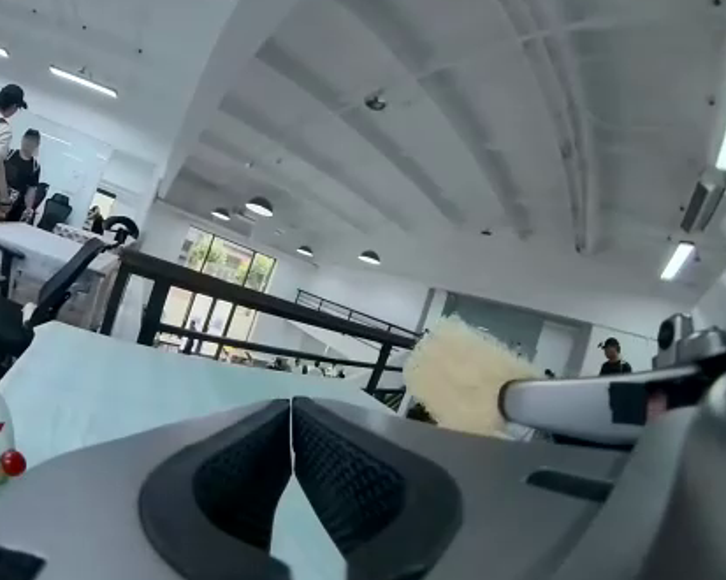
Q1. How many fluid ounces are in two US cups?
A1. Two US cups contain 16 US fluid ounces.

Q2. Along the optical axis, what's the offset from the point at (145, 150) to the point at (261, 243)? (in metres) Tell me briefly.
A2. About 2.67 metres further away.

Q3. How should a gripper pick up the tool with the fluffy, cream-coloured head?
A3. Grip it firmly by its smooth, rigid handle rather than by its soft head.

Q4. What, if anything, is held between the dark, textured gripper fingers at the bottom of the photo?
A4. Nothing is held between them.

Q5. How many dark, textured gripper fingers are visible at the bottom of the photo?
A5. Two fingers.

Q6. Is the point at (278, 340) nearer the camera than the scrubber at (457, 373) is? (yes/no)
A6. no

